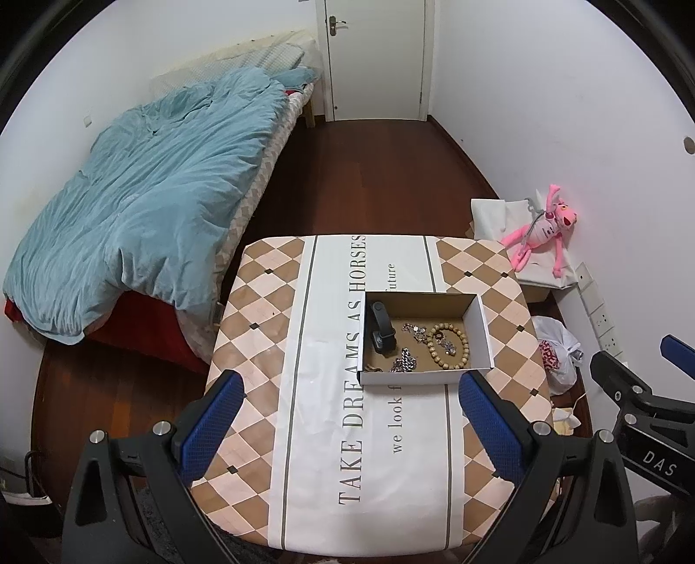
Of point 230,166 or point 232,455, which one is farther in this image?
point 230,166

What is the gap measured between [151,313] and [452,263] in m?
0.66

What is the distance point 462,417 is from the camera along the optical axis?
13.32 inches

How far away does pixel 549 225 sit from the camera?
2.422 ft

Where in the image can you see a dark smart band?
[382, 330]

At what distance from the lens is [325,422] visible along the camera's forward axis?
1.140ft

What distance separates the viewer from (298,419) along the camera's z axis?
350mm

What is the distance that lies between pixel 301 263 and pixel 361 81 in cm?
216.6

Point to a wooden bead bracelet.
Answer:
[450,347]

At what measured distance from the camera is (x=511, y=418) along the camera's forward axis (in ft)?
0.24

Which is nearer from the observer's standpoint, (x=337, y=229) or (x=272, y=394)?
(x=272, y=394)

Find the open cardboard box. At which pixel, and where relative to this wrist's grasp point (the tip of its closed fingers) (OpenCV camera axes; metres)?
(474, 330), offset (0.194, 0.020, 0.247)

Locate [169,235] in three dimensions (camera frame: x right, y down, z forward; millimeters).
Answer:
(-332, -109, 405)

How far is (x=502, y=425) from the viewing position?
0.238 ft

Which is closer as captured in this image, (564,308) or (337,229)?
(564,308)

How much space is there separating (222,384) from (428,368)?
13.61 inches

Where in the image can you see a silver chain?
(404,362)

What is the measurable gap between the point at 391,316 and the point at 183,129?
129.1 cm

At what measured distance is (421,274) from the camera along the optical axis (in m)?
0.49

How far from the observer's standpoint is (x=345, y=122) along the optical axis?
2.04m

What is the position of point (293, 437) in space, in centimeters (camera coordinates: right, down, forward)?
(-7.8, 20.3, 33.5)
